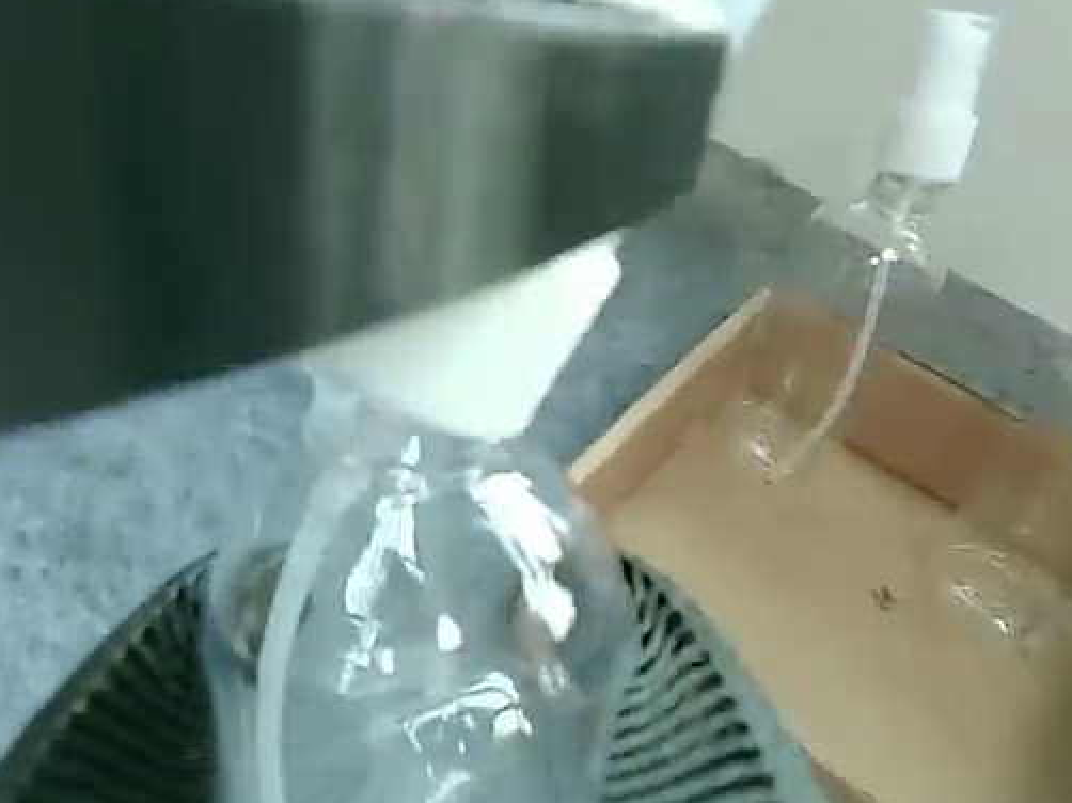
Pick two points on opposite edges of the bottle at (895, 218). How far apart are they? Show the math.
Actual span ≈ 14.0 cm
Edge pixels: (754, 459), (981, 72)
Span in the image = sqrt((981 - 754)^2 + (459 - 72)^2) = 449 px
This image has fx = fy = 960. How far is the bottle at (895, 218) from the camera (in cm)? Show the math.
Depth = focal length * actual span / span in the image = 960 * 14.0 / 449 = 29.9 cm
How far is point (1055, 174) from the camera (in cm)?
39.9
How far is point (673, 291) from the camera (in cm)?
40.0
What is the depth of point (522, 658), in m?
0.09
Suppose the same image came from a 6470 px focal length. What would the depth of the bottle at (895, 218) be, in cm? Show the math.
Depth = focal length * actual span / span in the image = 6470 * 14.0 / 449 = 201.7 cm
